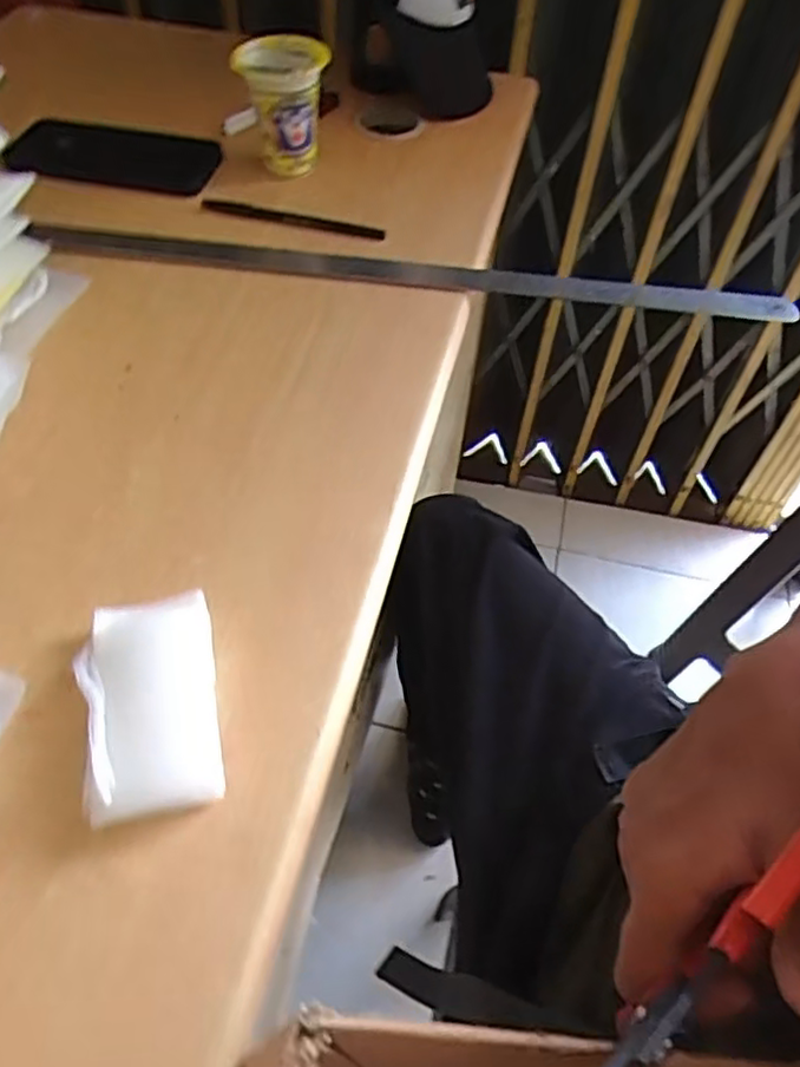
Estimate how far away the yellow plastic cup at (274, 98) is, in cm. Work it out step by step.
Edge pixels: (280, 34), (280, 177)
True size ~ 11.2 cm
Apparent size = 177 - 34 = 143 px
Focal length ~ 750 px
Depth = focal length * true size / apparent size = 750 * 11.2 / 143 = 58.7 cm
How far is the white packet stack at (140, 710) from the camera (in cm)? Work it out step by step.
Edge pixels: (137, 605), (156, 814)
True size ~ 9.2 cm
Apparent size = sqrt((156 - 137)**2 + (814 - 605)**2) = 210 px
Depth = focal length * true size / apparent size = 750 * 9.2 / 210 = 32.9 cm
